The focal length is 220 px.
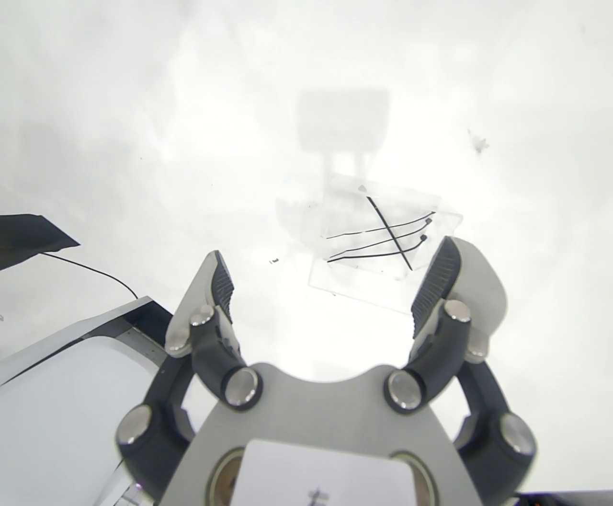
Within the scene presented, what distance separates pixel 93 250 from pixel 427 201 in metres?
0.415

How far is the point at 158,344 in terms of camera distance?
1.964 ft

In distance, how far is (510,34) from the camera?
0.413ft

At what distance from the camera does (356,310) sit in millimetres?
240

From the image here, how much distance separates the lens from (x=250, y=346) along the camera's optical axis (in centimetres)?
31.0

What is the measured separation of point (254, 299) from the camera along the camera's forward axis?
0.266 metres

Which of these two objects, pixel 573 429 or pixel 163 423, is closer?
pixel 163 423

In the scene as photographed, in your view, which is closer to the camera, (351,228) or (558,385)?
(351,228)

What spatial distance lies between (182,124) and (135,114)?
0.048 metres

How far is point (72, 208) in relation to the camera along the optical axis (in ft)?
0.855

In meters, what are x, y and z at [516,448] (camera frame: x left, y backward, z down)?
(-0.050, -0.055, 0.055)

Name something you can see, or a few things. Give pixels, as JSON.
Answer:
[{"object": "clear sheet", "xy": [354, 285]}]

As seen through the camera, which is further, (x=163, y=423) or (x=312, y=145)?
(x=312, y=145)

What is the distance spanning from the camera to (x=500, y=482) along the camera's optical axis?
52mm

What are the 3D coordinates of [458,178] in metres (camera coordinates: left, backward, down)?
(-0.102, -0.163, -0.045)

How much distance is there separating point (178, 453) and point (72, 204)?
0.346 meters

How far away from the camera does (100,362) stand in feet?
0.967

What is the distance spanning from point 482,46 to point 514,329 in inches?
9.36
